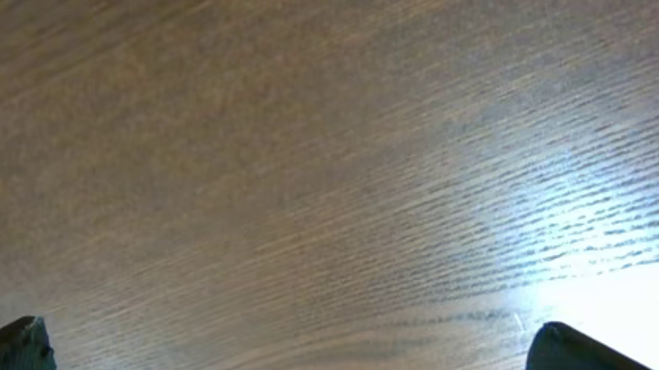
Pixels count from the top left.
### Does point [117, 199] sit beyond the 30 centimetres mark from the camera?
no

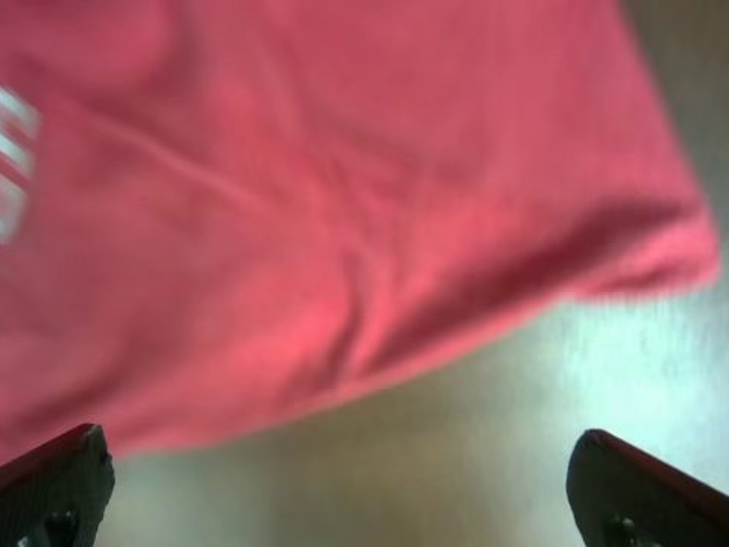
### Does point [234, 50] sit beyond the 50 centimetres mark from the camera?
no

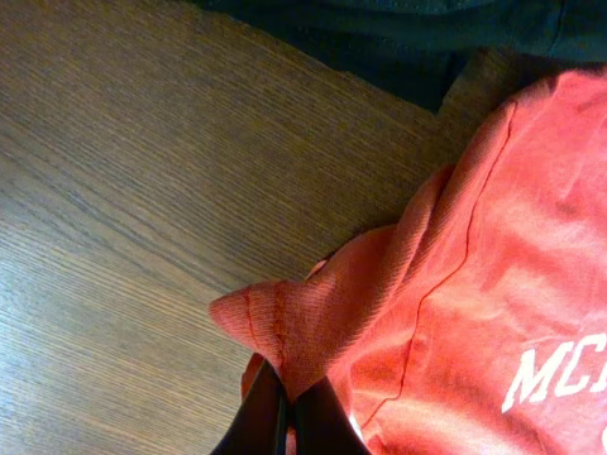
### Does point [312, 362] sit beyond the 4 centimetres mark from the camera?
yes

